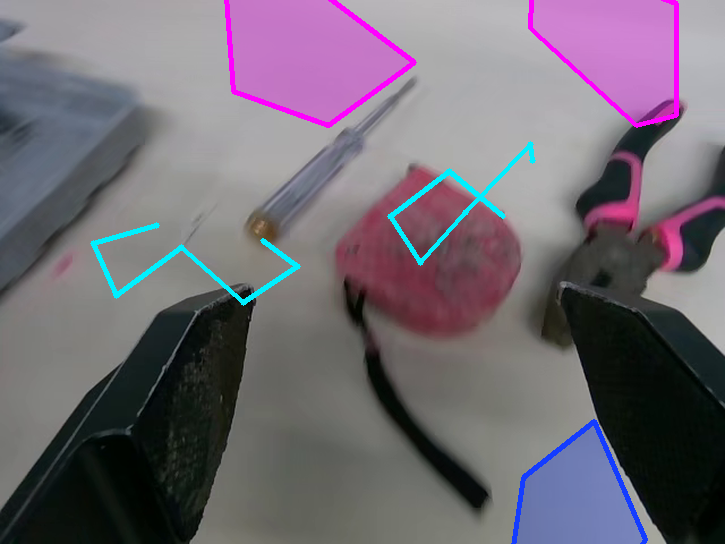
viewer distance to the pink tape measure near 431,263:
16 cm
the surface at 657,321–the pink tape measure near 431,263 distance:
9 cm
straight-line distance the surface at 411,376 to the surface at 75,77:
20 cm
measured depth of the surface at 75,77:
20 cm
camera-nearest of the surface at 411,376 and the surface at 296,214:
the surface at 411,376
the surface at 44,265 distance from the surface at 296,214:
9 cm
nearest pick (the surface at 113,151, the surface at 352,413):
the surface at 352,413
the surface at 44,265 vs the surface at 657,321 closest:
the surface at 657,321
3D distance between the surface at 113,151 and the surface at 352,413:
14 cm
